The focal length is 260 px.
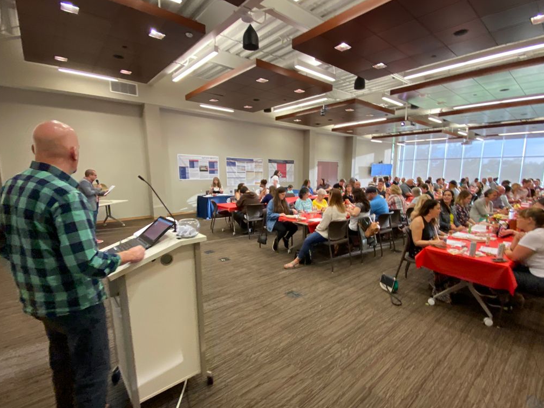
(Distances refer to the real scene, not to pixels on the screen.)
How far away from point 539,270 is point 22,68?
389 inches

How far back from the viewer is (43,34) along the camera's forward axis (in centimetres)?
453

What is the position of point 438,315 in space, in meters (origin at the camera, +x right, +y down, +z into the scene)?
(1.90, 1.27, 2.80)

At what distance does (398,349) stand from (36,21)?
20.4ft

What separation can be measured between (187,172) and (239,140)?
254 centimetres

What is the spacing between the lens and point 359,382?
1.94 metres

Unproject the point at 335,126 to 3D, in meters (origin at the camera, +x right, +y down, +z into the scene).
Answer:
(3.21, -3.79, 12.92)

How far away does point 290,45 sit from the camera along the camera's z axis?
19.9 feet

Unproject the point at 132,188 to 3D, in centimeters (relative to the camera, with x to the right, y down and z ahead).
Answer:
(-431, -46, 866)

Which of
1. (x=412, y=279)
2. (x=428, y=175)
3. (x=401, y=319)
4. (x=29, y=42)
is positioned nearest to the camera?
(x=401, y=319)

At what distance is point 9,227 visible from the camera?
1.28 m

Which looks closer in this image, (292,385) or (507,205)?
(292,385)

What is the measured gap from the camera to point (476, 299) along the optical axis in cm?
280

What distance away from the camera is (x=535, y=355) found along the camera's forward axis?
2.11m

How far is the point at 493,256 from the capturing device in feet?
8.26

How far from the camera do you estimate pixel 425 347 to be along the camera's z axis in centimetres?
229

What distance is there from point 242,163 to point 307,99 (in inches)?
150

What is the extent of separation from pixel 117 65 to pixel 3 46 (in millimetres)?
2643

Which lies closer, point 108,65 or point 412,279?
point 412,279

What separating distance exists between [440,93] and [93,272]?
8926 millimetres

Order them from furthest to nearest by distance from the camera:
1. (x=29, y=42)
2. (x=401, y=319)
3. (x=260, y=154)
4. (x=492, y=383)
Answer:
(x=260, y=154), (x=29, y=42), (x=401, y=319), (x=492, y=383)

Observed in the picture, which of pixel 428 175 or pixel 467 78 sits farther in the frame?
pixel 428 175

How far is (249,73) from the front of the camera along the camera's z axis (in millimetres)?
5709
